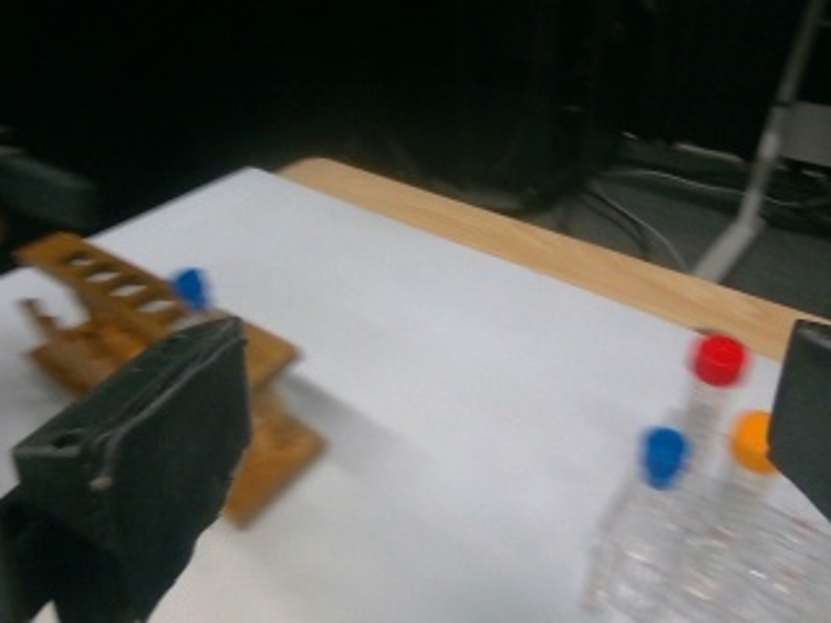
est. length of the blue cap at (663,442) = 2.2 centimetres.
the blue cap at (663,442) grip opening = 1.4 centimetres.
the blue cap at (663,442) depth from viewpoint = 20.0 centimetres.
